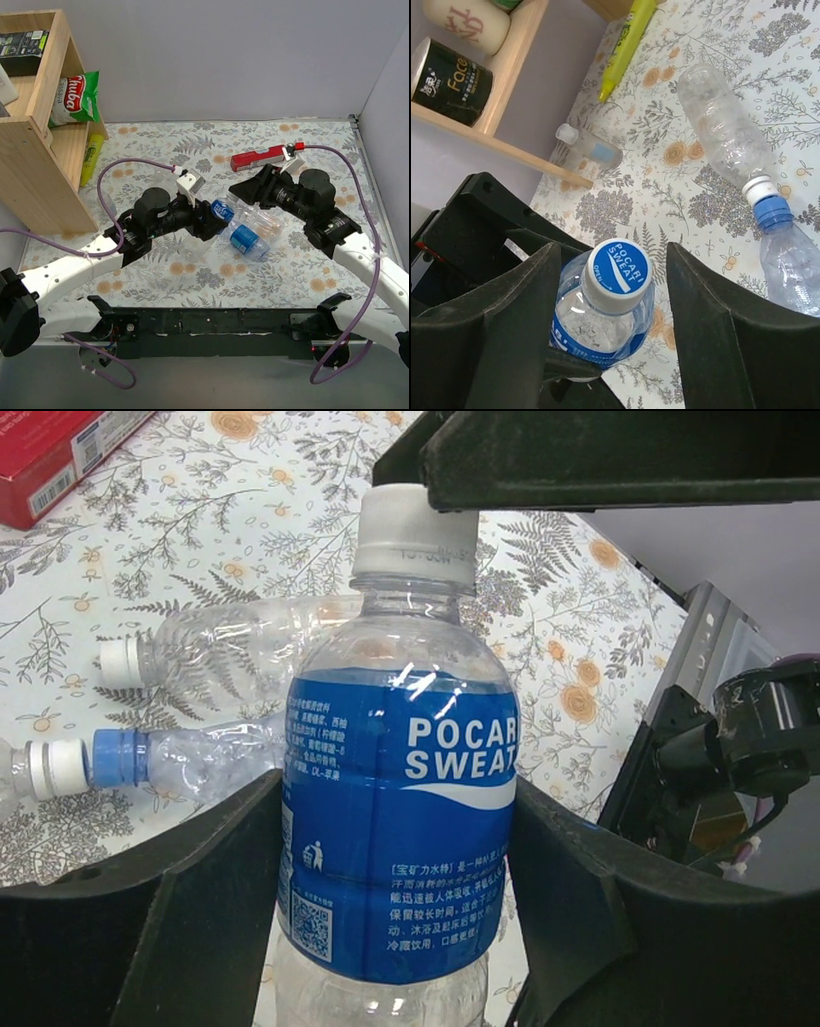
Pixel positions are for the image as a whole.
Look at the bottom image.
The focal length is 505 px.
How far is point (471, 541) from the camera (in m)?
0.119
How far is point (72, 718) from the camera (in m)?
0.307
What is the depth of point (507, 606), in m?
0.482
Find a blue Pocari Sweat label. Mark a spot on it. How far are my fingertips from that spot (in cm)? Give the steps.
Where the fingertips would meet: at (395, 784), depth ≈ 14.9 cm
Blue Pocari Sweat label: at (398, 834), depth ≈ 10.6 cm
Ahead = object depth - fingertip depth = 10.6 - 14.9 = -4.3 cm
Right of the fingertips ≈ 0.1 cm
Down from the fingertips ≈ 0.5 cm
Total distance = √(ahead² + right² + down²) = √((-4.3)² + 0.1² + 0.5²) = 4.3 cm
